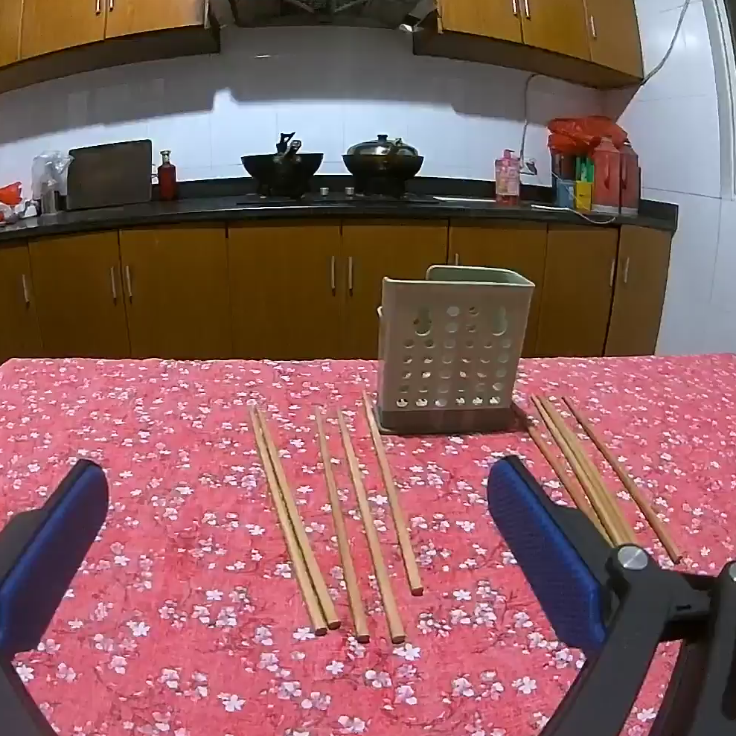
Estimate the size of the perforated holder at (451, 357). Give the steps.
True size ≈ 16.0 cm
Edge pixels: (452, 433), (457, 265)
Size in the image = √((457 - 452)² + (433 - 265)²) = 168 px
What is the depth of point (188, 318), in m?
1.577
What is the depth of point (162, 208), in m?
1.595
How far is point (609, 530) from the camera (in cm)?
25.6
